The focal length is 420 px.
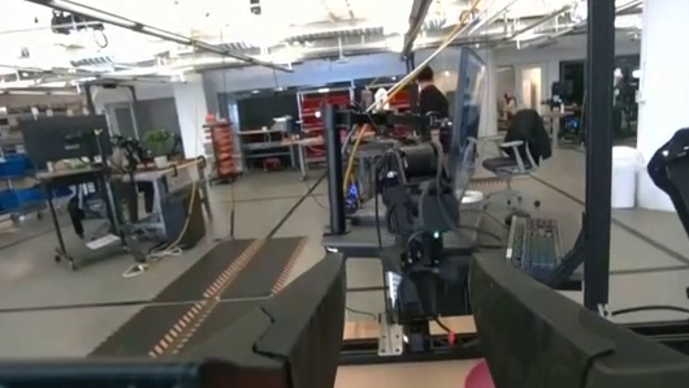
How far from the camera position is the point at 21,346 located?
2.964m

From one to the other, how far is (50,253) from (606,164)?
225.53 inches

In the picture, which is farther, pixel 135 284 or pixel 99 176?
pixel 99 176

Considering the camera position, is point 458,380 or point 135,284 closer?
point 458,380

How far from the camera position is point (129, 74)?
5.951 metres

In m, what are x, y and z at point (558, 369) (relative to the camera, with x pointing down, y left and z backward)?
(0.027, -0.033, -0.063)

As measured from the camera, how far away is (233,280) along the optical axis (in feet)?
12.168

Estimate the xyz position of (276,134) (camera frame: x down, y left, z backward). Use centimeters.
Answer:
(-90.9, 103.7, -657.2)

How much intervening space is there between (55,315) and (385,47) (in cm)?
482.0

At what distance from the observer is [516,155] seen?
473.6 cm

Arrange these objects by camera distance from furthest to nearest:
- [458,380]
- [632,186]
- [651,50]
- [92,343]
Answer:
[632,186], [651,50], [92,343], [458,380]

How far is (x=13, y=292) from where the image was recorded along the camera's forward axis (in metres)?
3.934

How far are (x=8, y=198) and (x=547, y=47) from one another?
24.028ft

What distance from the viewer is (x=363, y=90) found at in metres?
6.067

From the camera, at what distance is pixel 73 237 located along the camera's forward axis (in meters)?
5.217

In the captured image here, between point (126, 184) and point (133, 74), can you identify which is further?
point (133, 74)

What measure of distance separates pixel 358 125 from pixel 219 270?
10.079ft

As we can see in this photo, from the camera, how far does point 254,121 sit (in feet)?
21.070

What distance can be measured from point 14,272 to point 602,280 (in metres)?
5.317

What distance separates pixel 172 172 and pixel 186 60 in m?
1.780

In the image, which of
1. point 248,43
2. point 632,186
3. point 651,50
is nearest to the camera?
point 651,50

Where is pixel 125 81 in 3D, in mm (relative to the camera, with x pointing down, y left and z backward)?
(-1542, 2995, -5949)

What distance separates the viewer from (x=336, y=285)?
0.087 meters
